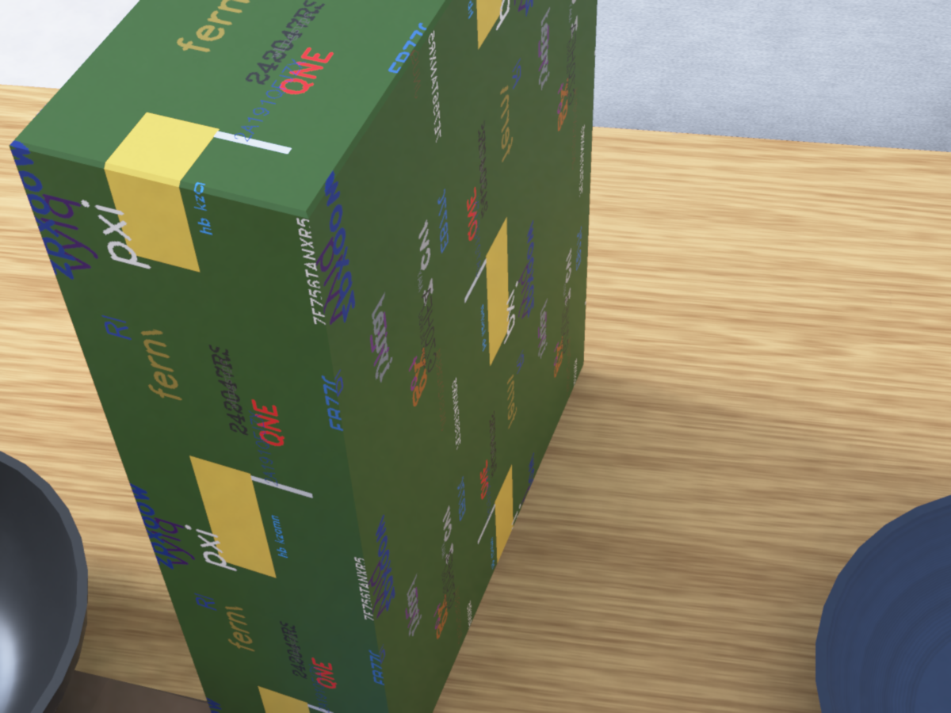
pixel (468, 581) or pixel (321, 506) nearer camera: Pixel (321, 506)
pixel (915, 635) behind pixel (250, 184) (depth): 17.8 centimeters
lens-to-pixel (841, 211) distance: 55.8 centimeters
